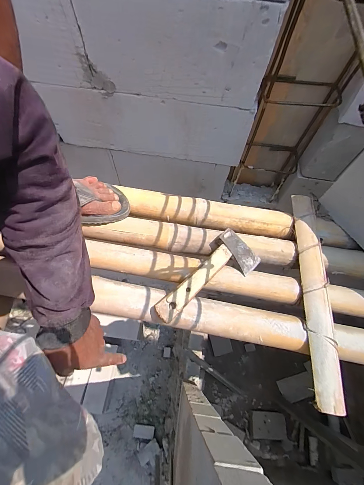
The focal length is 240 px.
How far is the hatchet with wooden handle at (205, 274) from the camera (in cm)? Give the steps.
Edges: (164, 323), (245, 242)
Real size: about 22.2 cm
Size in the image = sqrt((245 - 164)^2 + (323 - 242)^2) = 115 px
Distance = focal length * real size / size in the image = 240 * 22.2 / 115 = 46.3 cm
